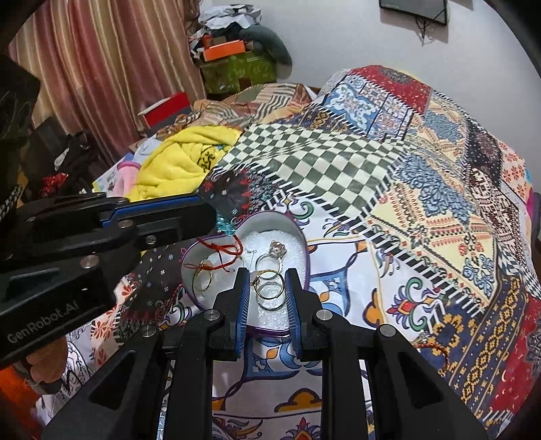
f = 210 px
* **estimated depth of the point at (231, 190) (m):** 0.231
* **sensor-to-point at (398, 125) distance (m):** 0.385
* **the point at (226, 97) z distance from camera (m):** 1.364
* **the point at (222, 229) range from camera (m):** 0.169
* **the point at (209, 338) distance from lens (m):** 0.067
